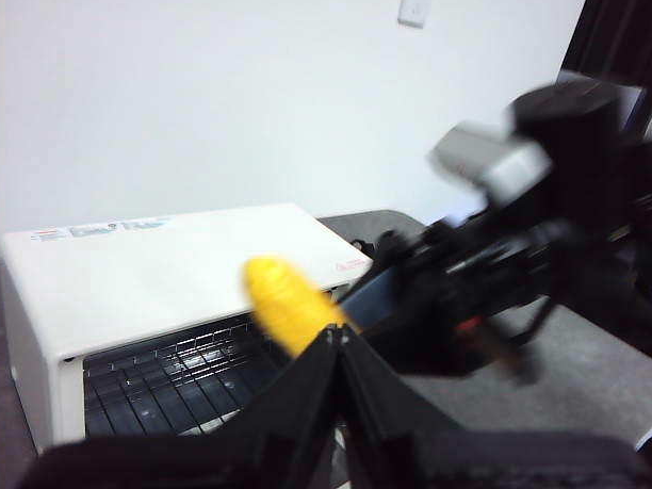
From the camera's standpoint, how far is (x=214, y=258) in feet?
1.70

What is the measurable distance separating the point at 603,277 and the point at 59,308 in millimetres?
395

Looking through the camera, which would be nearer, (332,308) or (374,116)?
(332,308)

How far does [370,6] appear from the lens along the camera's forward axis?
953 mm

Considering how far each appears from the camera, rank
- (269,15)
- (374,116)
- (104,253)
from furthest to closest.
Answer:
(374,116)
(269,15)
(104,253)

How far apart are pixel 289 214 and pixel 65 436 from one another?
358 millimetres

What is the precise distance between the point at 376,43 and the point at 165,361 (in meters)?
0.77

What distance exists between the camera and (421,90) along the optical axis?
1.16m

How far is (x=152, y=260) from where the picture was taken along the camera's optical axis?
19.36 inches

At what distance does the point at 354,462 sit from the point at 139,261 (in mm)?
430

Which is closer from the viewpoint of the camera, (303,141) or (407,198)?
(303,141)

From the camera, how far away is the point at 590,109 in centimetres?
22.3

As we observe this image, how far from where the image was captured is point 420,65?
3.650ft

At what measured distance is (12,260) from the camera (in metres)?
0.45

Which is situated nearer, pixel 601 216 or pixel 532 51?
pixel 601 216

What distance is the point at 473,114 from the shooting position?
4.355 feet

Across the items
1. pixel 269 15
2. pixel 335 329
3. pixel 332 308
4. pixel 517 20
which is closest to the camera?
pixel 335 329

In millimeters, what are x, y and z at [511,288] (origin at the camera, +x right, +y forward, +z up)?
(103, 267, -24)

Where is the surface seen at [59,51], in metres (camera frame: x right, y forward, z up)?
(-0.377, 0.694, 0.273)

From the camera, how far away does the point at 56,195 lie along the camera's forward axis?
0.79 meters

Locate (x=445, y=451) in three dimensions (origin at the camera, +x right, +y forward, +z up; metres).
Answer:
(0.013, 0.054, -0.023)

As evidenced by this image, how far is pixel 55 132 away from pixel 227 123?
28.1cm

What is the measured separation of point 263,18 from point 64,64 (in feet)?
1.08
